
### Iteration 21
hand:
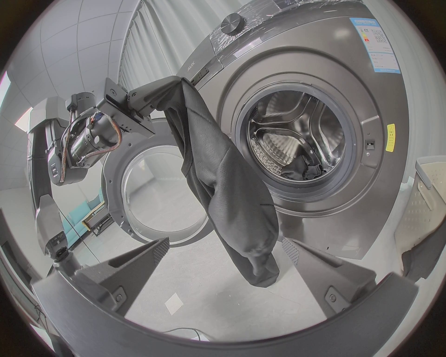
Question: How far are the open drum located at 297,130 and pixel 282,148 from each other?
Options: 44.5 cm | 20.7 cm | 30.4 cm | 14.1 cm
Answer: 14.1 cm


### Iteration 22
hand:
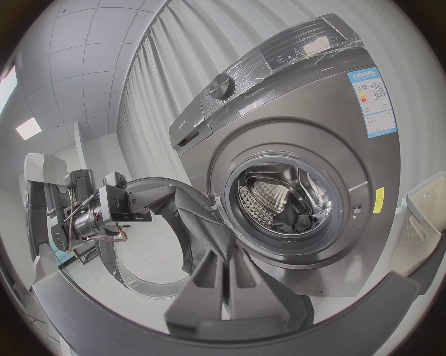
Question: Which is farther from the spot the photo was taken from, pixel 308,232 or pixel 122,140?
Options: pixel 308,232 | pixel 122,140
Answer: pixel 122,140


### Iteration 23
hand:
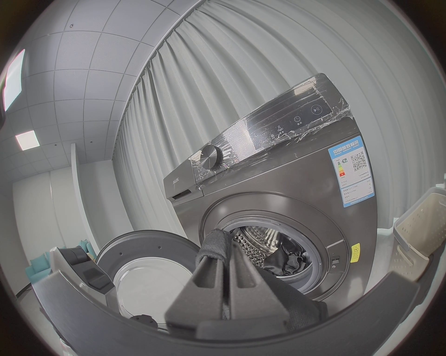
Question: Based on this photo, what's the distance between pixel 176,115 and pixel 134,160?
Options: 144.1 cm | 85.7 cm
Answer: 144.1 cm

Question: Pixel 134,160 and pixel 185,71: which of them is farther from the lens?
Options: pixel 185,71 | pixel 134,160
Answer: pixel 134,160

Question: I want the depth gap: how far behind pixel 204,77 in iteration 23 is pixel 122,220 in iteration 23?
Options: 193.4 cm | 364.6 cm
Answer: 193.4 cm

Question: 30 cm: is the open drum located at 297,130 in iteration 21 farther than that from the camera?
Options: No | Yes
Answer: Yes

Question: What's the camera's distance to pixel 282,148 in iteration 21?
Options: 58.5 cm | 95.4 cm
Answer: 58.5 cm

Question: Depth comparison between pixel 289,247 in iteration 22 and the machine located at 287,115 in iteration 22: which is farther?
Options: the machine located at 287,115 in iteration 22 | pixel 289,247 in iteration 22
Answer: pixel 289,247 in iteration 22

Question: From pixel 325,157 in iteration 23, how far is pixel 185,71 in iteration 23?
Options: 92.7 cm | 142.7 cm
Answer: 142.7 cm

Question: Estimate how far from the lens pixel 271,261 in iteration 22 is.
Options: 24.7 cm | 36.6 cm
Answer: 36.6 cm

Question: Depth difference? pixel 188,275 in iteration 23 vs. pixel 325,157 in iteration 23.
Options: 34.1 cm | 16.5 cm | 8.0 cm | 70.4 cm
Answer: 16.5 cm

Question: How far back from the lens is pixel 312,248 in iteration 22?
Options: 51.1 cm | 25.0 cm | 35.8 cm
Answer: 25.0 cm

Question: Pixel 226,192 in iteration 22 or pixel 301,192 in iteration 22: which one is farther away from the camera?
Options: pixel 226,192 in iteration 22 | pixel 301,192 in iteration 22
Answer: pixel 301,192 in iteration 22

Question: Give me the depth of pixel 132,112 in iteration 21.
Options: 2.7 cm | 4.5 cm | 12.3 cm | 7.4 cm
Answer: 12.3 cm

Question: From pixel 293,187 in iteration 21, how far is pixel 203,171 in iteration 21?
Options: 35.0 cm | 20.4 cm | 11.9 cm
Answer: 35.0 cm

